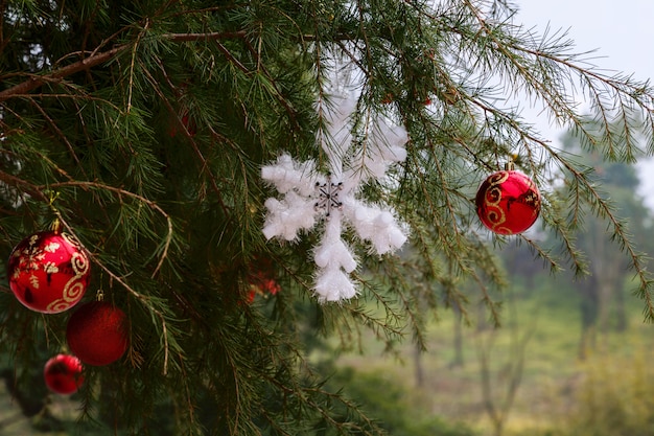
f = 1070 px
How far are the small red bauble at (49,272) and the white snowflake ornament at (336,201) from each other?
227 millimeters

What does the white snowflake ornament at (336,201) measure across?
117 millimeters

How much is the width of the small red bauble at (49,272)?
59 millimeters

